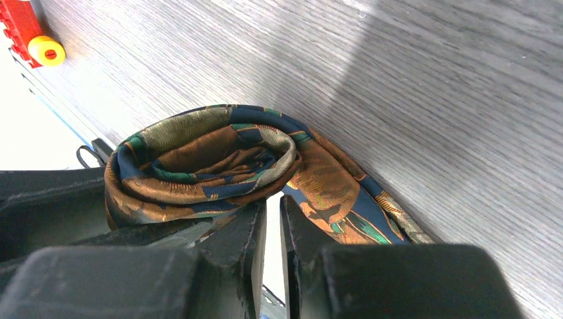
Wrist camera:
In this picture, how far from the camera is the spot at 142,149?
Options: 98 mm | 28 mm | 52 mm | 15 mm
98 mm
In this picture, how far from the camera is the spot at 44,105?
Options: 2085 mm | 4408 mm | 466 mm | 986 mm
466 mm
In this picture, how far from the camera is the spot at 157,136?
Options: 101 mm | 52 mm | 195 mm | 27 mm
101 mm
